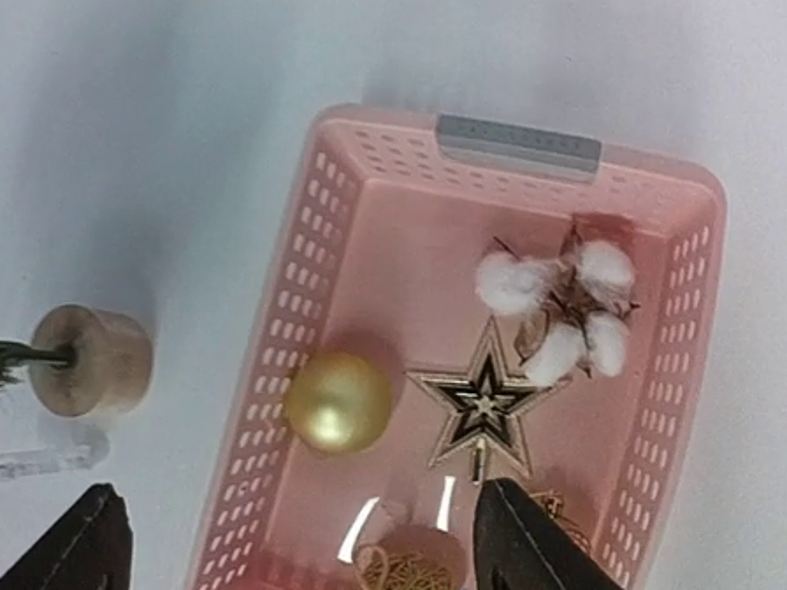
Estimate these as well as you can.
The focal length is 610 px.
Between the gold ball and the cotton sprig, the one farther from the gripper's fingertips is the cotton sprig.
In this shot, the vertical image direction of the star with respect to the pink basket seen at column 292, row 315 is down.
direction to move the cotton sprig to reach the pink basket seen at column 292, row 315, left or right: left
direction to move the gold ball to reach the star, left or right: right
